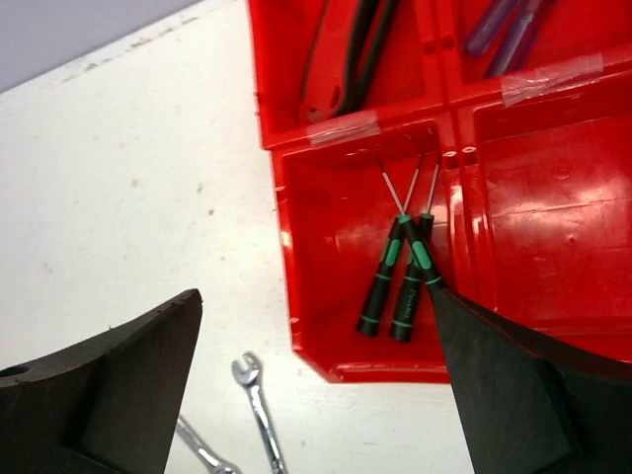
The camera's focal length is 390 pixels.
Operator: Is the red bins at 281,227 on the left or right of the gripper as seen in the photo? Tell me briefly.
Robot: Should be left.
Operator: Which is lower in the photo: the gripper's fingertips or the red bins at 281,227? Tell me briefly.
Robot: The gripper's fingertips are lower in the photo.
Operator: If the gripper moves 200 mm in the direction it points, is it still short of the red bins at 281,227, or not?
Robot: No
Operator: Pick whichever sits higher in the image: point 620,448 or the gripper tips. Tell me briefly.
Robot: In the image, the gripper tips appear higher than point 620,448.
